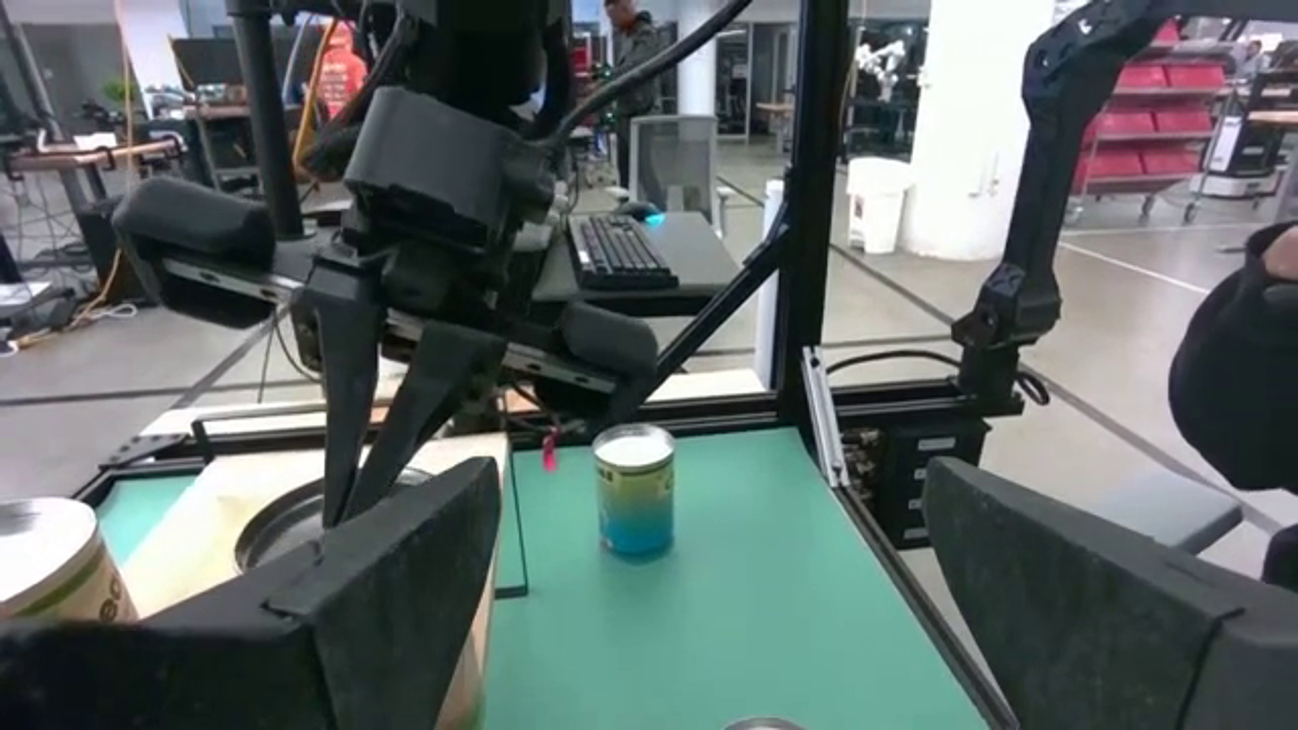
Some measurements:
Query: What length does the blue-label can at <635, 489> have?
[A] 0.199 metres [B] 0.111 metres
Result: [B]
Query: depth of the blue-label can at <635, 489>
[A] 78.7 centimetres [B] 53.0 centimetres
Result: [B]
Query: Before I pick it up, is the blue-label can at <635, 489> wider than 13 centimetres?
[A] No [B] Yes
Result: [A]
